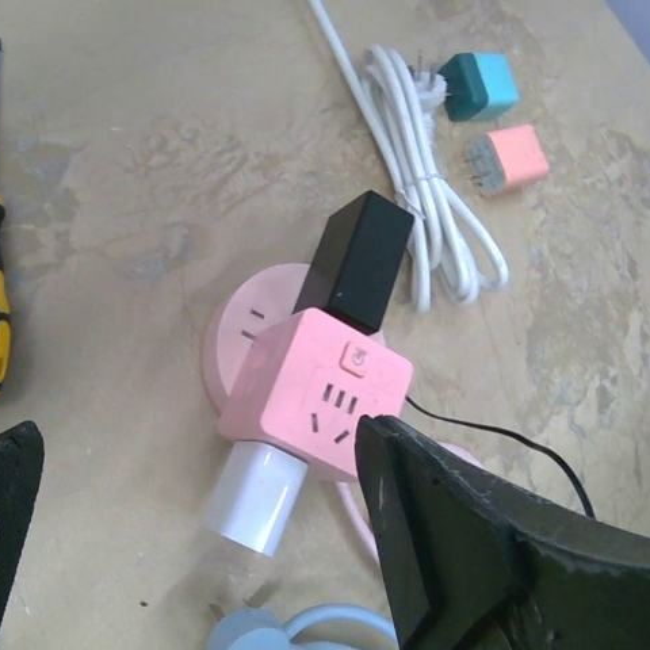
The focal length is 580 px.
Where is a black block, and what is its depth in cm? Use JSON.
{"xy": [356, 257], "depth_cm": 28.0}
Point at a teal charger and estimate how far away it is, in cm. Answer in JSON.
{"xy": [478, 84], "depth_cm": 39.7}
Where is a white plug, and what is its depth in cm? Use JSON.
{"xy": [257, 494], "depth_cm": 24.1}
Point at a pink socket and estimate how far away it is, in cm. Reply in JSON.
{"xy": [321, 393], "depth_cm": 24.3}
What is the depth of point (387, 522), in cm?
12.6
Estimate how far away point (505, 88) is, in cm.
40.3
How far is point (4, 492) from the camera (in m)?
0.12
